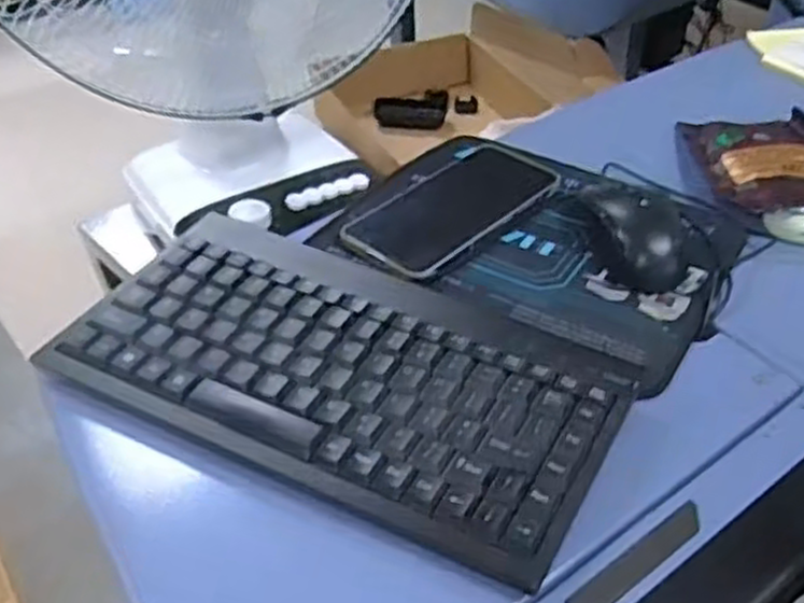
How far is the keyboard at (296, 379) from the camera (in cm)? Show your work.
Edge pixels: (109, 293), (580, 509)
Physical size parallel to the image plane ≈ 28.0 cm
Apparent size = √((580 - 109)² + (509 - 293)²) = 518 px
Focal length ≈ 830 px
Distance = focal length · physical size / apparent size = 830 · 28.0 / 518 = 44.9 cm
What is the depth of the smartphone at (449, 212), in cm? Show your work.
Edge pixels: (373, 259), (532, 160)
Physical size parallel to the image plane ≈ 13.2 cm
Apparent size = √((532 - 373)² + (259 - 160)²) = 187 px
Distance = focal length · physical size / apparent size = 830 · 13.2 / 187 = 58.6 cm
